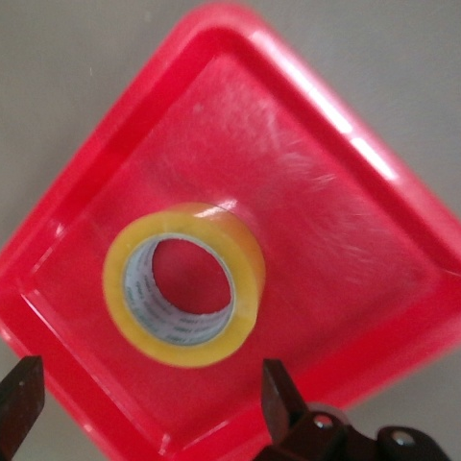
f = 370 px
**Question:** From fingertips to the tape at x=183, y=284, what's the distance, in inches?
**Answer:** Estimated at 5.7 inches.

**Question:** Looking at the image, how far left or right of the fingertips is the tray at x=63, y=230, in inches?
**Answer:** From here, 3.6 inches left.

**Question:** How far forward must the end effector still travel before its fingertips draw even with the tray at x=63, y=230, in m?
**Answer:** That'd be 0.172 metres.

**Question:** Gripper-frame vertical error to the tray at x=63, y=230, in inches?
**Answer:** Move the gripper 1.6 inches up.

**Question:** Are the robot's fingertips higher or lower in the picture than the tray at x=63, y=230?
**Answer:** In the picture, the robot's fingertips appear lower than the tray at x=63, y=230.

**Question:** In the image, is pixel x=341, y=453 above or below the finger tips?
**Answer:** In the image, pixel x=341, y=453 is below the finger tips.

